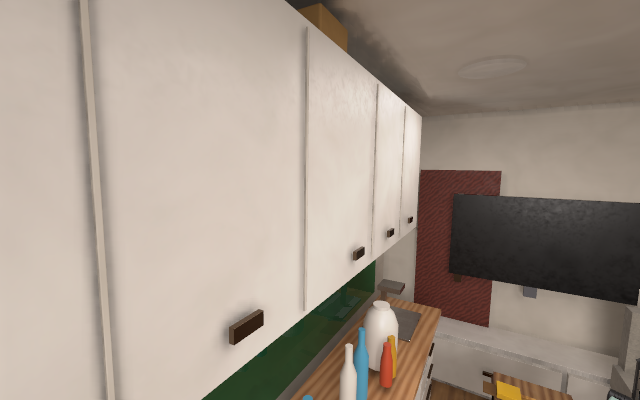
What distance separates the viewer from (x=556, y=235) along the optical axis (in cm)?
253.2

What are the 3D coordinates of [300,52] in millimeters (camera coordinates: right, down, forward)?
(-57, -432, 841)

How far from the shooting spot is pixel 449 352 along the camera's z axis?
2763 millimetres

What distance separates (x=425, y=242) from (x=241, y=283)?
283.8 cm

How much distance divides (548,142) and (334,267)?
8.746 feet

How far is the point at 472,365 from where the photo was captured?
2671 mm

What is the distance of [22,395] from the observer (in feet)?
1.20

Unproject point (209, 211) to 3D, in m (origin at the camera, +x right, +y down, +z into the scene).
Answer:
(-0.231, 0.024, 0.598)

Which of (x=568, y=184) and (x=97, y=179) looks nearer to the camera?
(x=97, y=179)

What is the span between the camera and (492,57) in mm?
1484

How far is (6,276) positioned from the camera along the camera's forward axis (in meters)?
0.35

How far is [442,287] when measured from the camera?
123.00 inches

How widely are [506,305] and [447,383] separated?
3.226 feet

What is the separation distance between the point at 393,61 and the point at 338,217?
980 millimetres

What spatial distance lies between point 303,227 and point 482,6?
1.01m

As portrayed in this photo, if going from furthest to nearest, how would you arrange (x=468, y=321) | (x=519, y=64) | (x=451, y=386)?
1. (x=468, y=321)
2. (x=451, y=386)
3. (x=519, y=64)

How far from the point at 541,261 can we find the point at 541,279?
0.17 m

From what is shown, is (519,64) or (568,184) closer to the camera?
(519,64)

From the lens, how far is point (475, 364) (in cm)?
265.7

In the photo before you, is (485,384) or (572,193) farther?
(572,193)

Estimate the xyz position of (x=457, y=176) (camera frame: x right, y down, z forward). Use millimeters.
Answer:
(1417, -242, 2956)

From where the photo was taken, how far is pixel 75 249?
404 millimetres

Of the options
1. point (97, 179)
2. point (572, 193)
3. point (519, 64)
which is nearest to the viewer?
point (97, 179)
